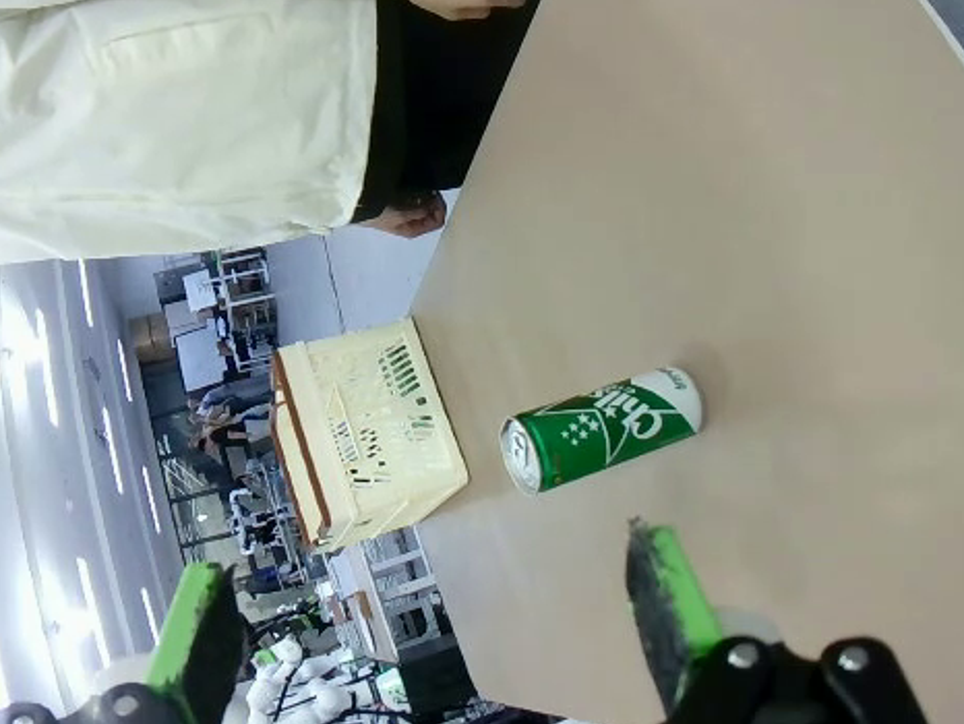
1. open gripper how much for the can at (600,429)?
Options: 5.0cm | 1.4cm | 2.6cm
5.0cm
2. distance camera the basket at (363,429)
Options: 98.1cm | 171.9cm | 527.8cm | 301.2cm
98.1cm
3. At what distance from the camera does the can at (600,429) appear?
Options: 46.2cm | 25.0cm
46.2cm
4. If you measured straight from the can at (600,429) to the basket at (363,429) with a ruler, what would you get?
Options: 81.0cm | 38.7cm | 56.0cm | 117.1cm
56.0cm
